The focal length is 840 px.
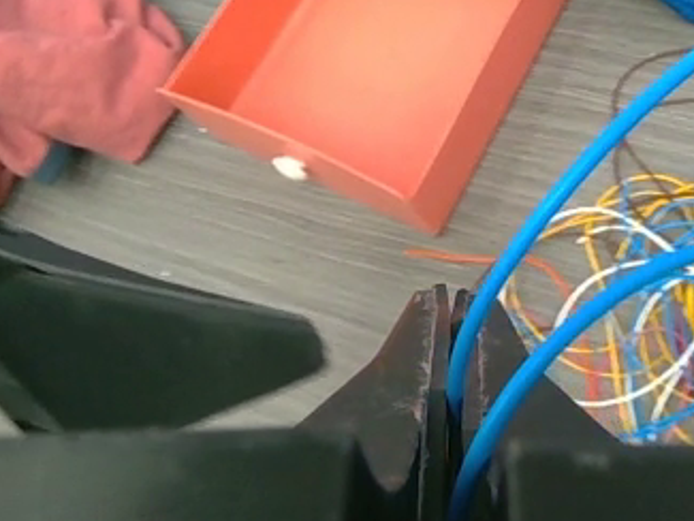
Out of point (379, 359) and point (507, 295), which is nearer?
point (379, 359)

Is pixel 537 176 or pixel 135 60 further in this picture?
pixel 135 60

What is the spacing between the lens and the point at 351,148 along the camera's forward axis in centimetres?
52.8

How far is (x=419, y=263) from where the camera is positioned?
1.599ft

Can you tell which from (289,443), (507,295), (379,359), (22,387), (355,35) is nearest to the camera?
(289,443)

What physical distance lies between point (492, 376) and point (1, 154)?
532 millimetres

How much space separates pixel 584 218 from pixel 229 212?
0.745 feet

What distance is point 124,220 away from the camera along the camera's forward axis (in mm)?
580

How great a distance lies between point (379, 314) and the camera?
0.487 metres

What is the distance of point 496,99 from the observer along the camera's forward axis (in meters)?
0.473

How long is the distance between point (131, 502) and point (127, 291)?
0.582ft

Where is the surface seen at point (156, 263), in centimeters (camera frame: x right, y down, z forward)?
(-11.9, 0.1, 55.9)

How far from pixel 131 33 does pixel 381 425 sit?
54.3 centimetres

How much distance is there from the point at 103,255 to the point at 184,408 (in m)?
0.377

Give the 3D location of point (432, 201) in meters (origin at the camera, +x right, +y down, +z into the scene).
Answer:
(0.047, -0.032, 0.456)

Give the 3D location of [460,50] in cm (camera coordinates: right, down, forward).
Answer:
(7.2, -13.3, 51.9)

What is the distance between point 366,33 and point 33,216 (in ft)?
0.863

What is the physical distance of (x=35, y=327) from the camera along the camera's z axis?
210mm

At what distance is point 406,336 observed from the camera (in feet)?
0.386

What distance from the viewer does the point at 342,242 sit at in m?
0.511

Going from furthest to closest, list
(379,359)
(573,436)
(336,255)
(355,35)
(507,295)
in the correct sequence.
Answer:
(355,35), (336,255), (507,295), (379,359), (573,436)

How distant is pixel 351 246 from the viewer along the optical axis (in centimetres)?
50.8
